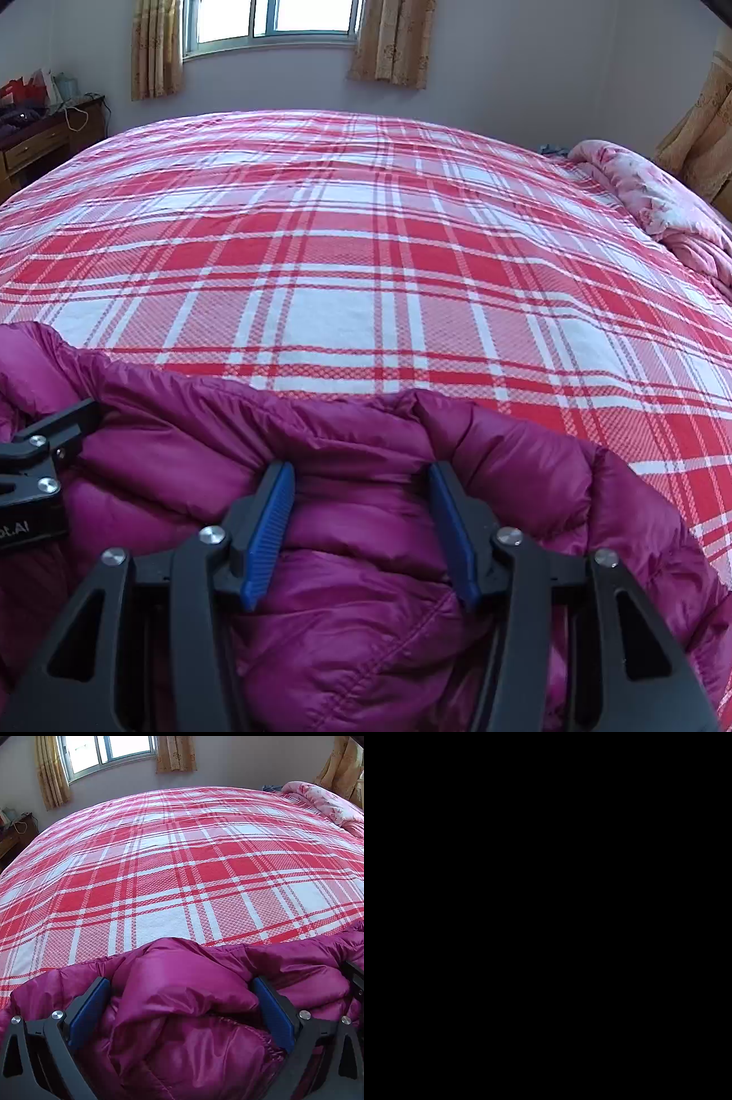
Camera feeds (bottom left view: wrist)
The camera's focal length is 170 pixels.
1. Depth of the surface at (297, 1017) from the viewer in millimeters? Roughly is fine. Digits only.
57
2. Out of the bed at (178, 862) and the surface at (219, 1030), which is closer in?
surface at (219, 1030)
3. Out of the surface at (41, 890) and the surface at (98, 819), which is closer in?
surface at (41, 890)
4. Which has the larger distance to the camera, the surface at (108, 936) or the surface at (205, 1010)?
surface at (108, 936)
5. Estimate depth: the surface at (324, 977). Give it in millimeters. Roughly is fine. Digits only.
81
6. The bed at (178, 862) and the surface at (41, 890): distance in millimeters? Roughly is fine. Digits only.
218
